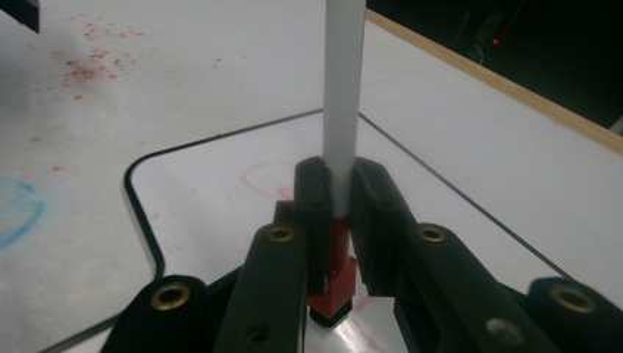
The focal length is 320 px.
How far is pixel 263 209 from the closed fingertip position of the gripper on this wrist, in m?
0.055

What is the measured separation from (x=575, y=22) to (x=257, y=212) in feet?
5.895

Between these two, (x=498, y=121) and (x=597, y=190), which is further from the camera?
(x=498, y=121)

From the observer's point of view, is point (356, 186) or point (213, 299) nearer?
point (213, 299)

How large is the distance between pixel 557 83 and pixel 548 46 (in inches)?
7.29

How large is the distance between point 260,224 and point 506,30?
6.459 feet

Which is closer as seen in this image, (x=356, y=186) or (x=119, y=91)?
(x=356, y=186)

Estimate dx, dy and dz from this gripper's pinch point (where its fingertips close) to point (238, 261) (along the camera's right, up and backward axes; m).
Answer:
(-0.039, -0.027, -0.022)

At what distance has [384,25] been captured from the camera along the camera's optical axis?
45.8 cm

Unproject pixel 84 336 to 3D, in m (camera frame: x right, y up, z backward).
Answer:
(-0.075, -0.053, -0.106)

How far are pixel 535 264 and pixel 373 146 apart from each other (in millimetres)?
109

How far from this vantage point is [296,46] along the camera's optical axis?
319 mm

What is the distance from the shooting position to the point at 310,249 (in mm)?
78

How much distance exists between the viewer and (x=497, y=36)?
1645 mm

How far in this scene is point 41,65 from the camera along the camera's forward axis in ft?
0.739

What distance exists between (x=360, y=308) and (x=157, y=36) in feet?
0.948

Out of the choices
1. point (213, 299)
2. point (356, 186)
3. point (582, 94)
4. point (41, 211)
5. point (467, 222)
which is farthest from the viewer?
point (582, 94)

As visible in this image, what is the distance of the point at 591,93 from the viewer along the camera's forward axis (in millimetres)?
1283

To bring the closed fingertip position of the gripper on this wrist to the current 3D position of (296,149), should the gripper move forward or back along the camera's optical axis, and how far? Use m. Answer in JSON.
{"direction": "forward", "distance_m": 0.083}

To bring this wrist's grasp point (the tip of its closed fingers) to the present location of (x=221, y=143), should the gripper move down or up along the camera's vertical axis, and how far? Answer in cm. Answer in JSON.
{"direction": "up", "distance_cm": 2.8}

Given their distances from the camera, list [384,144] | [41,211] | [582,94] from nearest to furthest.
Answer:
[41,211]
[384,144]
[582,94]

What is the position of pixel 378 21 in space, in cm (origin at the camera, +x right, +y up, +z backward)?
(10.1, 23.0, -46.9)

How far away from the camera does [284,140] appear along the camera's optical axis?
0.656 ft

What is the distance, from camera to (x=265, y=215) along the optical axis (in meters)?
0.154

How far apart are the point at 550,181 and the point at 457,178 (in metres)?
0.071

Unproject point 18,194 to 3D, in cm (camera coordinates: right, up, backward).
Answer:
(-13.5, -0.8, -14.6)

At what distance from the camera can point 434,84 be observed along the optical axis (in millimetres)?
303
